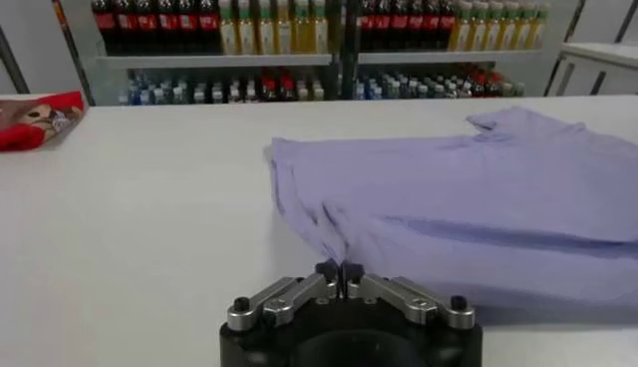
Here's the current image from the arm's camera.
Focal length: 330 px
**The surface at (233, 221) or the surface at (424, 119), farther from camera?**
It would be the surface at (424, 119).

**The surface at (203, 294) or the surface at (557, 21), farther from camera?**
It would be the surface at (557, 21).

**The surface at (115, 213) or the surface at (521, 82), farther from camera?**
It would be the surface at (521, 82).

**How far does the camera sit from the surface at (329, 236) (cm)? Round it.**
It's roughly 30 centimetres from the lens.

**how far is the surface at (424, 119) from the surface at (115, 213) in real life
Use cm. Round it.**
Best guess: 49 centimetres.

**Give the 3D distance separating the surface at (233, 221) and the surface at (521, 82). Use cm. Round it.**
Roughly 178 centimetres in a straight line.

